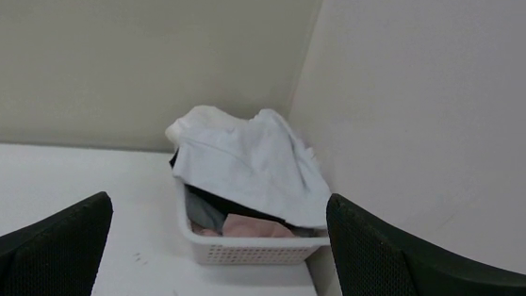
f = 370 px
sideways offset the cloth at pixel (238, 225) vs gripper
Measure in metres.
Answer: 0.012 m to the right
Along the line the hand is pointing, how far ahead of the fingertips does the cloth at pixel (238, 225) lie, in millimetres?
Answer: 200 mm
